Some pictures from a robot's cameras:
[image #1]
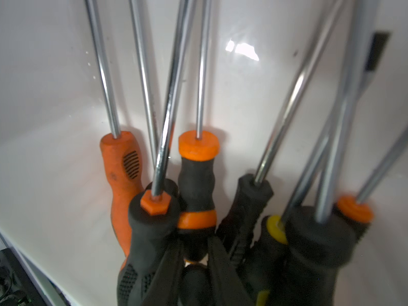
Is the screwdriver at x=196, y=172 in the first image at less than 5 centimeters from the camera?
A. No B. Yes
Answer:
A
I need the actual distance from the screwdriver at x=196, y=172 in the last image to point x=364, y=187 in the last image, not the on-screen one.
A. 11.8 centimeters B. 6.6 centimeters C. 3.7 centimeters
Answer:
B
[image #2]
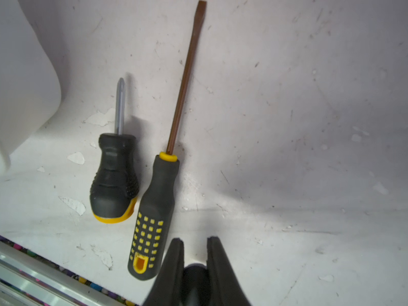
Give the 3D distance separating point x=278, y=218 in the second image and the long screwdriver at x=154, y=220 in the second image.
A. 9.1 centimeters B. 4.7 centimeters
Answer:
A
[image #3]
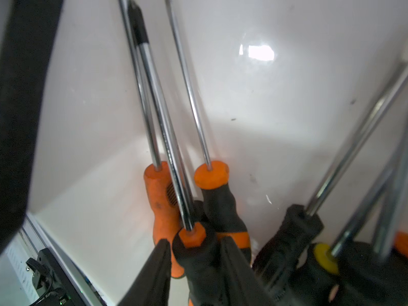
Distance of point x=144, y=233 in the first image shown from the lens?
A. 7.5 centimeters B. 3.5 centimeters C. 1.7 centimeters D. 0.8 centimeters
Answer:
A
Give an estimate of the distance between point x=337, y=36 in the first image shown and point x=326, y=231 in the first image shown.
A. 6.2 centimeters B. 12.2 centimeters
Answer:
A
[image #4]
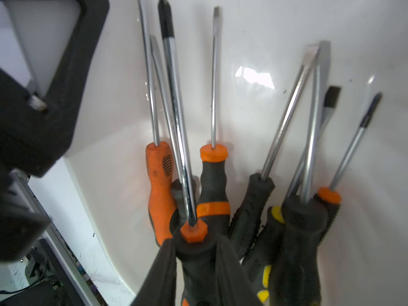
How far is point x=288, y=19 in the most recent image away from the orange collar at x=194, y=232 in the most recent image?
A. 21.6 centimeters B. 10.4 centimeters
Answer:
B
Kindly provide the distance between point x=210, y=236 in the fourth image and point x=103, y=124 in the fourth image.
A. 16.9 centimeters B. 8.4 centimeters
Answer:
B
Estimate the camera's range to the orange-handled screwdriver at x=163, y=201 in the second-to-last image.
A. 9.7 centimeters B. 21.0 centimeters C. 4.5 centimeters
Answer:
A
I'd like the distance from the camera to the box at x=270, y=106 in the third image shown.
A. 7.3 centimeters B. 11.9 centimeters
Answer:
A
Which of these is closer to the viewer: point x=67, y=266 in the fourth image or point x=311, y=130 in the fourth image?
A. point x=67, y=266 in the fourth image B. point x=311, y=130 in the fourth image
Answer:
B
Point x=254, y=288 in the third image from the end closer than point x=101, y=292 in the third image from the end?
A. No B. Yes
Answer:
B
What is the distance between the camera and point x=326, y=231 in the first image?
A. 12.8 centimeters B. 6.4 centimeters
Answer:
B
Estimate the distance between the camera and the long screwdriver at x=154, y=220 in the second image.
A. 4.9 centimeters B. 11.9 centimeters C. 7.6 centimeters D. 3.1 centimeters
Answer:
B
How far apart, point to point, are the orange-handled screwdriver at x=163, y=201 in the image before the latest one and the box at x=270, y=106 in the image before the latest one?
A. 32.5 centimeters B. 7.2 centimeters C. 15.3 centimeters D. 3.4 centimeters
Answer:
B
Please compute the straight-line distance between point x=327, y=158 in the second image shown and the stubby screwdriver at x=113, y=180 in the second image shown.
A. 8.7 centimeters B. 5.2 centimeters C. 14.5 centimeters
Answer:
C
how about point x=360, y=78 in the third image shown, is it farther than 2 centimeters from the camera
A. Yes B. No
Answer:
A
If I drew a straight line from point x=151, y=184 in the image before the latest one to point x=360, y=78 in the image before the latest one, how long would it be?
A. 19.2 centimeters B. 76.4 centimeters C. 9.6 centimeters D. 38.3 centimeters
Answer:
C
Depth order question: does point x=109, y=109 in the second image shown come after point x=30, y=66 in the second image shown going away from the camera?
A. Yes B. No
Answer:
A
